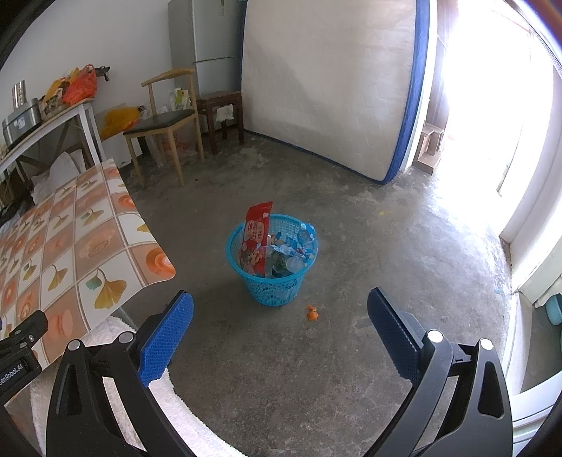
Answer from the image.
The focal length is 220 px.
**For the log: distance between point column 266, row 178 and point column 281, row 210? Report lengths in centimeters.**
31.7 centimeters

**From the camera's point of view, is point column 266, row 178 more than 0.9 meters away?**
yes

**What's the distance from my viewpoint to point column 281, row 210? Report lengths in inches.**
39.9 inches

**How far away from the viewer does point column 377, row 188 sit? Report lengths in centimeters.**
116.4 centimeters

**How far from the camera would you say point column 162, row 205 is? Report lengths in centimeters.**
107.7 centimeters

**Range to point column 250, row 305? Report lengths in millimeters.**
667 millimeters

